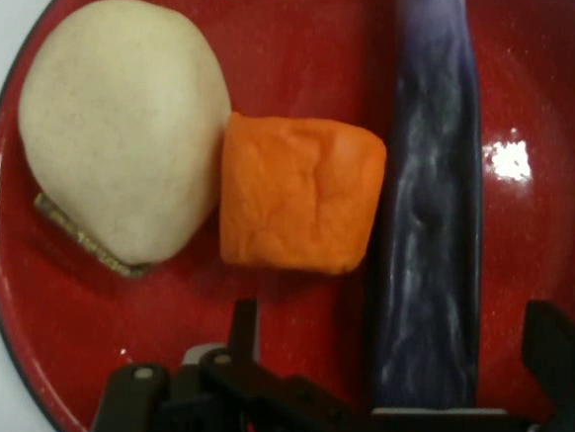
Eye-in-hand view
**Question:** Seen from the camera, which is farther off, the orange block at (298, 194) or the red plate at (62, 368)?
**Answer:** The red plate.

**Question:** What distance is the rounded pale potato at (122, 130) from the camera at in metres?
**Answer:** Approx. 0.184 m.

**Question:** depth from camera for the purple eggplant at (429, 210)
Answer in metres.
**Answer:** Approx. 0.203 m.

**Question:** Let me check the distance from the rounded pale potato at (122, 130) to the orange block at (298, 194). Answer in metres.
**Answer:** Approx. 0.058 m.

**Question:** Could you estimate how far point (203, 210) is from the camera in metres?
**Answer:** Approx. 0.206 m.

**Question:** Need depth of point (274, 172) from the camera. Answer in metres.
**Answer:** Approx. 0.182 m.

